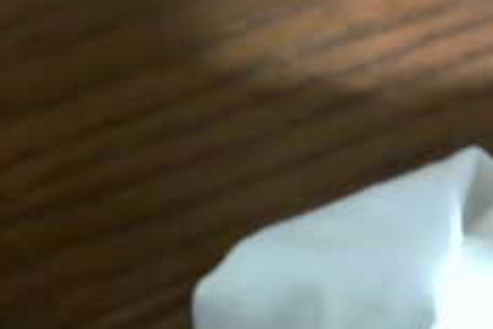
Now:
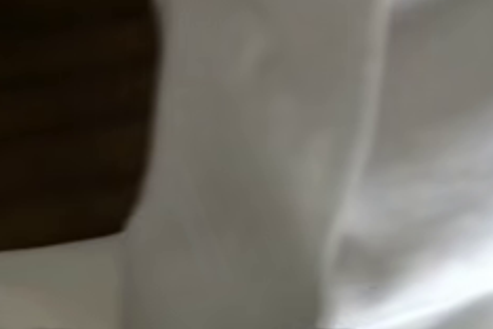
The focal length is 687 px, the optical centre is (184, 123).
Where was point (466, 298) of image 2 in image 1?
out of view
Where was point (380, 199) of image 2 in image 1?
out of view
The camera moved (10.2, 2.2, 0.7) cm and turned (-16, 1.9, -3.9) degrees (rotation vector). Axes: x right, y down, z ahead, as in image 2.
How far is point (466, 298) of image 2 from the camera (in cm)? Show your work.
Match in image 1: out of view, so can't triangulate
Estimated depth ~ 12.4 cm
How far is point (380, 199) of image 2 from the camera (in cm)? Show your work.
Match in image 1: out of view, so can't triangulate
Estimated depth ~ 11.3 cm
